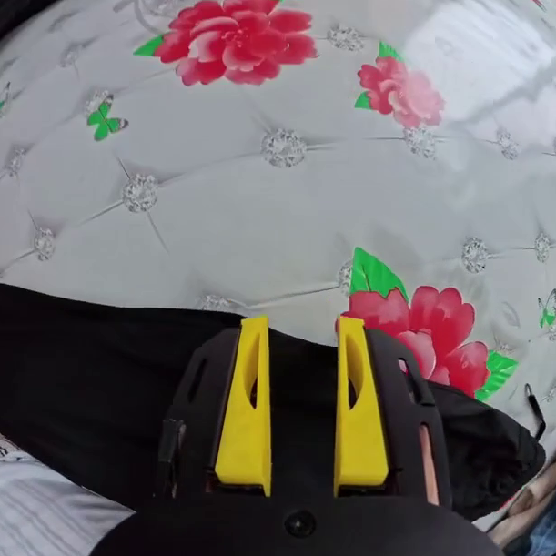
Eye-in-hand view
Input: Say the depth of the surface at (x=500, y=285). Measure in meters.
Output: 0.264 meters
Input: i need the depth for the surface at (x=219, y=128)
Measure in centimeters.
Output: 24.9 centimeters
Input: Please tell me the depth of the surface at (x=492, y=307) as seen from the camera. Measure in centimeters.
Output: 26.6 centimeters
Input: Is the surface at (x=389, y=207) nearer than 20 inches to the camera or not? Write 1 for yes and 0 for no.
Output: 1
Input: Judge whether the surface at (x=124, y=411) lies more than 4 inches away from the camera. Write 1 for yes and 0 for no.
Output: 1
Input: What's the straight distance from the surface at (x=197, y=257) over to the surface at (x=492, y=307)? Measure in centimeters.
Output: 37.3 centimeters
